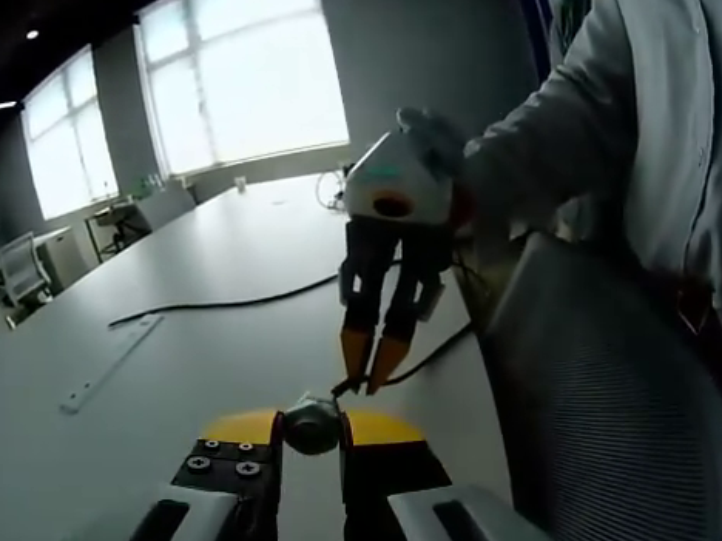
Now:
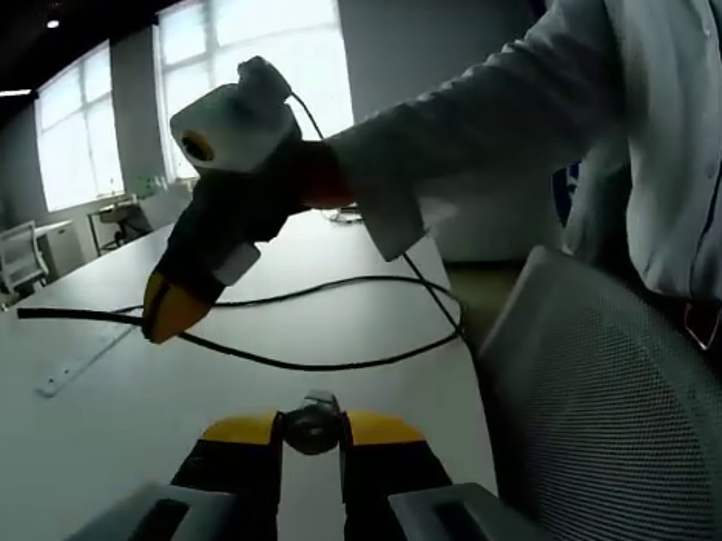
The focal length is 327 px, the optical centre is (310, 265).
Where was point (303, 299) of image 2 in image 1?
[308, 295]
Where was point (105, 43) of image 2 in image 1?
[87, 48]
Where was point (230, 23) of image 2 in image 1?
[211, 17]
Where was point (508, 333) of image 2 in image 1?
[510, 317]
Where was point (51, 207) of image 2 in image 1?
[47, 215]
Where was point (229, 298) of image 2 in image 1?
[235, 298]
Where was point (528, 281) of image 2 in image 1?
[527, 266]
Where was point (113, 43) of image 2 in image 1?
[95, 47]
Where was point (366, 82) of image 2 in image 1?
[353, 65]
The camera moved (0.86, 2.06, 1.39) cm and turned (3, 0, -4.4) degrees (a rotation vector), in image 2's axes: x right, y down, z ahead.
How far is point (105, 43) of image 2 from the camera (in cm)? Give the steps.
In image 1: (87, 48)
Lens distortion: too large to triangulate
Estimated depth ≈ 252.6 cm
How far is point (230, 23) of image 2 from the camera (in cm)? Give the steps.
In image 1: (211, 17)
Lens distortion: too large to triangulate
Estimated depth ≈ 219.8 cm
